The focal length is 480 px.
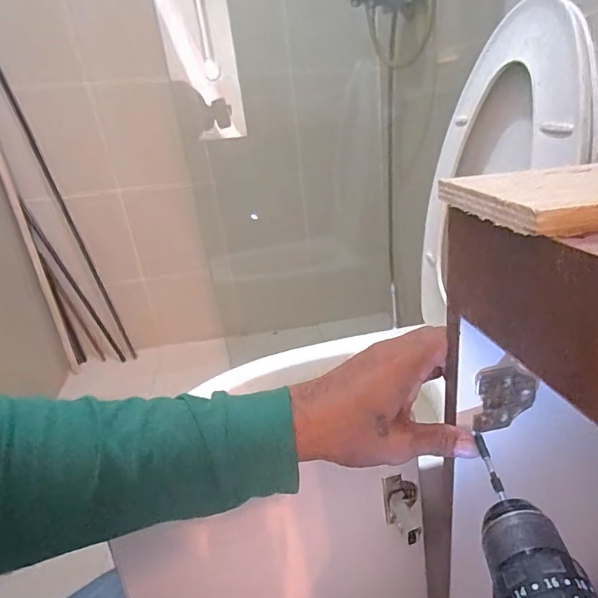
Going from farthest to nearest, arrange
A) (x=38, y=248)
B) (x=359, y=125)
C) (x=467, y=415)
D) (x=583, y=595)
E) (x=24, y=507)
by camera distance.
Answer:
(x=38, y=248), (x=359, y=125), (x=467, y=415), (x=24, y=507), (x=583, y=595)

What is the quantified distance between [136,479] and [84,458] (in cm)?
3.3

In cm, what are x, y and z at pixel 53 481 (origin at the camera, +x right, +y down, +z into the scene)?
(-14.7, 11.3, 29.7)

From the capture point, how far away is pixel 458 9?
3.711 feet

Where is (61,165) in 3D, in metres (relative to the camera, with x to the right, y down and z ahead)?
(-0.706, -0.385, 1.632)

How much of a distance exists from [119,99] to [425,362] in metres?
1.50

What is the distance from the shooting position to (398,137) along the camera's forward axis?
1420 mm

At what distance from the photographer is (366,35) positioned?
4.311 feet

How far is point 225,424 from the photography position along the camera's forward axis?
0.31 meters

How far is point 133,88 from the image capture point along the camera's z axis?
157.4 centimetres

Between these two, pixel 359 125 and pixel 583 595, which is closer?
pixel 583 595

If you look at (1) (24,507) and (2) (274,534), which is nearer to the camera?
(1) (24,507)

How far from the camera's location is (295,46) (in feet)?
4.73

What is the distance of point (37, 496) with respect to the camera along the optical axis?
0.29 metres

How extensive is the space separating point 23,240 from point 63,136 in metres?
0.34

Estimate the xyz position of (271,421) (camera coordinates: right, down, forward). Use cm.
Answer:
(-1.7, 8.3, 31.2)

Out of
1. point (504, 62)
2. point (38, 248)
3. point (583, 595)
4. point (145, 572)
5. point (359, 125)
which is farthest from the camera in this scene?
point (38, 248)

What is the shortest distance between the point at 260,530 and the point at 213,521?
0.162 feet

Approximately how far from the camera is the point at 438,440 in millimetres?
332

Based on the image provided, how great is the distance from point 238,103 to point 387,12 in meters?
0.70

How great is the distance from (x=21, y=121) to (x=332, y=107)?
88.1 cm

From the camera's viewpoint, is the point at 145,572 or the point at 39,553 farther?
the point at 145,572

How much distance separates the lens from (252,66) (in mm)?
1556
